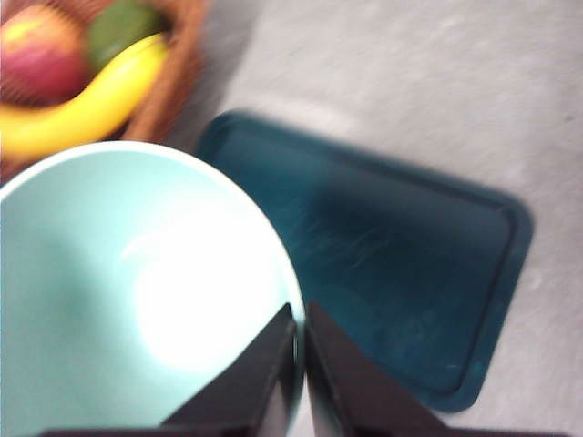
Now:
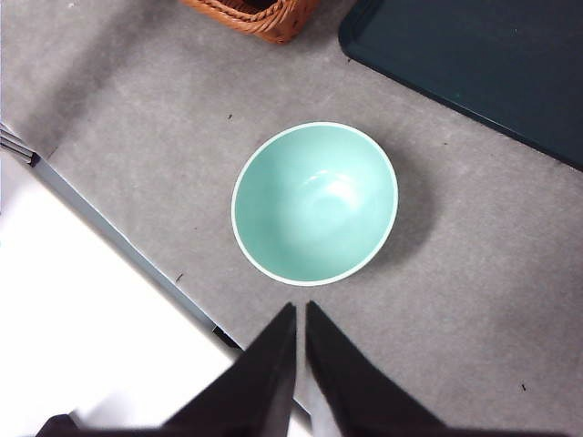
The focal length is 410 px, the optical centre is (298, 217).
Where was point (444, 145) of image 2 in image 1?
hidden
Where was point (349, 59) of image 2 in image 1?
hidden
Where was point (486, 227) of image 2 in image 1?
out of view
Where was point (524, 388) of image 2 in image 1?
out of view
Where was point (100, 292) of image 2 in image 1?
out of view
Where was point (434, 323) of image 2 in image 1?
out of view
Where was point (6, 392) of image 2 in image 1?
out of view
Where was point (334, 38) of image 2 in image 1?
hidden
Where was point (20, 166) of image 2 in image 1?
out of view
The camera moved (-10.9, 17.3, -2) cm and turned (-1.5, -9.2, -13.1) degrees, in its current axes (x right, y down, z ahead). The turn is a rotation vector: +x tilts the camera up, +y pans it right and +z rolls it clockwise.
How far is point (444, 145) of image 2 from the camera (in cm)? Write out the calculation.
In image 1: hidden, so can't triangulate
Depth by eye ≈ 32.5 cm
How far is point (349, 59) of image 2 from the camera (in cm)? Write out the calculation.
In image 1: hidden, so can't triangulate
Depth by eye ≈ 37.2 cm
